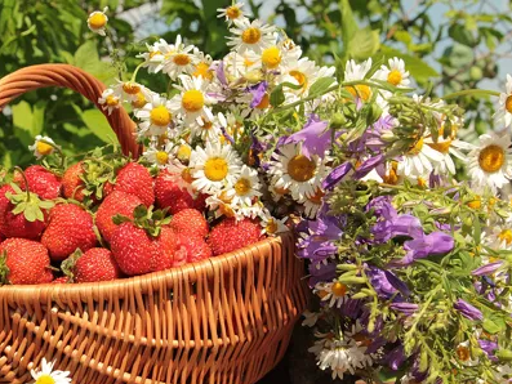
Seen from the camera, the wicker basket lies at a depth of 72 centimeters.
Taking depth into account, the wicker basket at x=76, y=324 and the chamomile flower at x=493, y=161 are 23 centimeters apart.
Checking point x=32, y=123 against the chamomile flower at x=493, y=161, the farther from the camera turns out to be point x=32, y=123.
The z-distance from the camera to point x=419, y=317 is 67 centimeters.
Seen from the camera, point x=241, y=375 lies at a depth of 78 centimeters.
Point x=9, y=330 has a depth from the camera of 73 centimeters.
